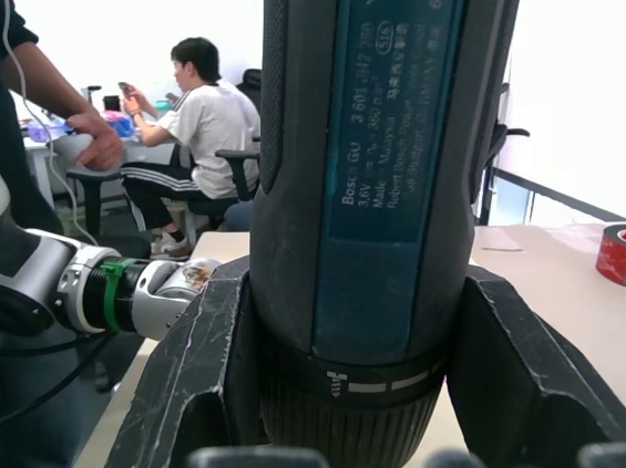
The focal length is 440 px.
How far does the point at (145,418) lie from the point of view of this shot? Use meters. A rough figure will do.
It's 0.06 m away.
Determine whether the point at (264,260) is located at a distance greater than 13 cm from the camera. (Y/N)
N.
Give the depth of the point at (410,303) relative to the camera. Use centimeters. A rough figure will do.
7 cm.
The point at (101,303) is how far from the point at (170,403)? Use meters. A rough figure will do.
Looks like 0.31 m.
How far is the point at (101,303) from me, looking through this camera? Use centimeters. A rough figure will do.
The camera is 33 cm from the point at (101,303).
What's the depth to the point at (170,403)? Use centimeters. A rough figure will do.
It's 6 cm away.
